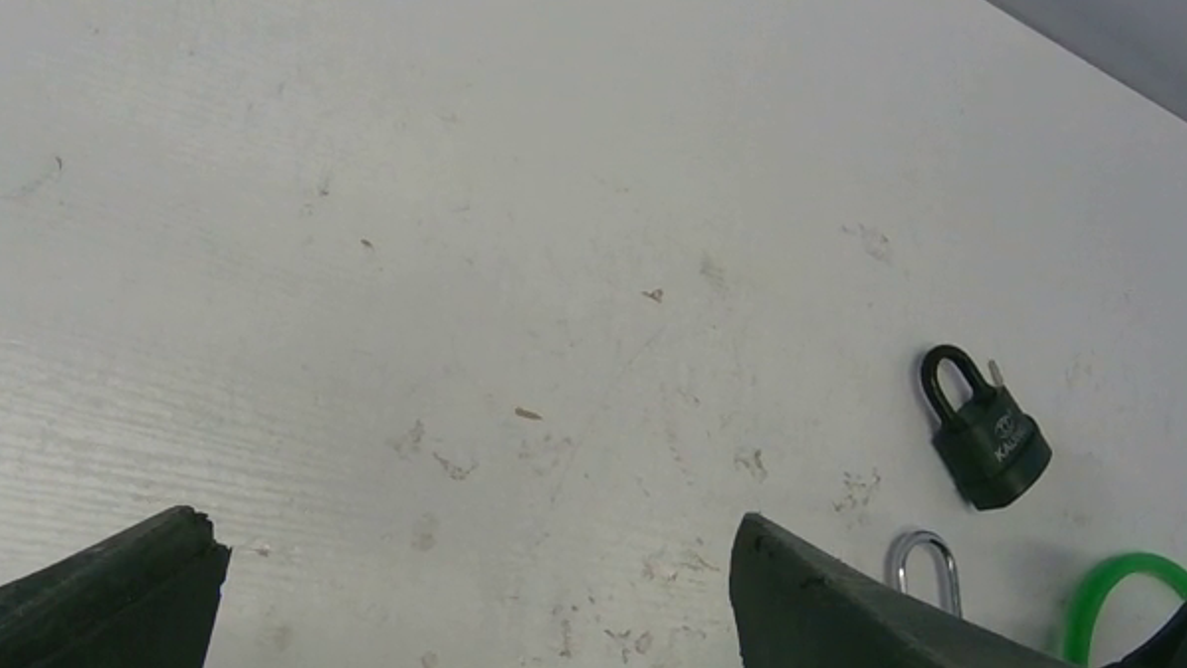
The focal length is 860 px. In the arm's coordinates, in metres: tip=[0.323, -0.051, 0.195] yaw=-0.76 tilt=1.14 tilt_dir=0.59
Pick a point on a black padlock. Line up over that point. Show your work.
Black padlock: pixel (987, 439)
Going straight down, the gripper lands at: (266, 568)
Gap right in the picture ≈ 0.368 m
Gap up in the picture ≈ 0.078 m
Picture right, in the arm's axes = (cos(yaw), sin(yaw)) = (cos(-0.76), sin(-0.76)) = (0.725, -0.689)
Picture up, in the arm's axes = (-sin(yaw), cos(yaw)) = (0.689, 0.725)
Move = gap right × picture right + gap up × picture up = 0.368 × (0.725, -0.689) + 0.078 × (0.689, 0.725) = (0.321, -0.197) m
Goal = tip + move = (0.323, -0.051) + (0.321, -0.197) = (0.644, -0.248) m
Distance to move = √(0.321² + (-0.197)²) = 0.377 m
Lined up to begin with (within 0.02 m)? 0.377 ≥ 0.02, so no
